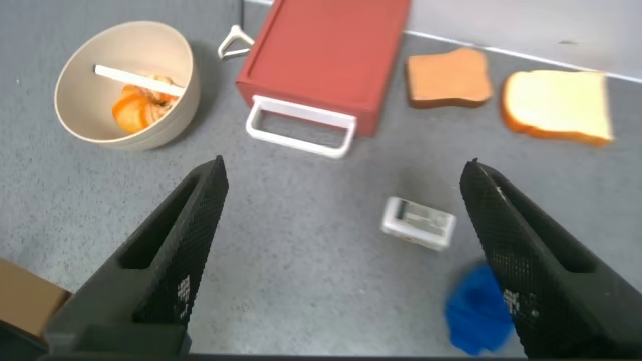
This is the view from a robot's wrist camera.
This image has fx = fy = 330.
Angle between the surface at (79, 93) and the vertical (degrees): 28
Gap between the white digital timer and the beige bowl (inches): 11.4
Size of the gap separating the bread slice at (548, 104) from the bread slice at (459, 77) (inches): 0.6
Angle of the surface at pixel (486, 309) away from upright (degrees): 79
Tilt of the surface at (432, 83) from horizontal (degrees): 0
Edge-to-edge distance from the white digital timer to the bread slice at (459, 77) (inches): 5.7
